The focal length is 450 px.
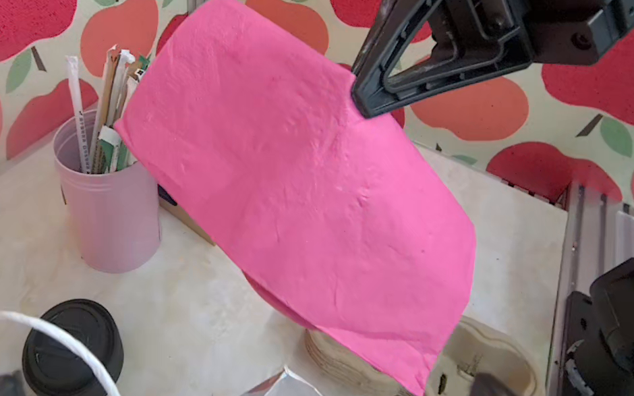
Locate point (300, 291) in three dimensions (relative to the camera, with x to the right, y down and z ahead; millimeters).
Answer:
(-9, 36, 203)

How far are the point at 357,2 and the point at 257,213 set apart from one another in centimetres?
64.1

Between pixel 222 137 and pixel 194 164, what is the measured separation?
0.019m

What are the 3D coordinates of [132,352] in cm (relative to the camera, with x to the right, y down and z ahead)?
(-19.8, 15.2, 47.8)

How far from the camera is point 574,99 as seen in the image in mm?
717

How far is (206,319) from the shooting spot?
0.518 metres

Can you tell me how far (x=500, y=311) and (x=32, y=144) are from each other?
69.3 cm

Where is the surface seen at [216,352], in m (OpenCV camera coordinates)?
(-0.112, 0.153, 0.499)

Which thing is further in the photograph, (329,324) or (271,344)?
(271,344)

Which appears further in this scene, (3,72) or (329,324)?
(3,72)

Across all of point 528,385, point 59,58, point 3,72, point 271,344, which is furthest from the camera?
point 59,58

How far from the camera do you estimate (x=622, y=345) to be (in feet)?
1.556

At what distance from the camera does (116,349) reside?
440mm

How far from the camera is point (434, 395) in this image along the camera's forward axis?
1.484 feet

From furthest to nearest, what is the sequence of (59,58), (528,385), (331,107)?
(59,58)
(528,385)
(331,107)

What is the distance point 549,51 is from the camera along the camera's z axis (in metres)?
0.206

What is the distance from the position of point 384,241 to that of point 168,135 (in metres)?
0.110

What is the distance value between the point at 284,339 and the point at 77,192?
26.8 cm

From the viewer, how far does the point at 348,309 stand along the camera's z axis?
206 mm

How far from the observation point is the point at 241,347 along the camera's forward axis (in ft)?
1.664

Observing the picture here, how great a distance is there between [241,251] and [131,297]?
371mm

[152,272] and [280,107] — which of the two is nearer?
[280,107]

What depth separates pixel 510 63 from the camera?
0.214 m
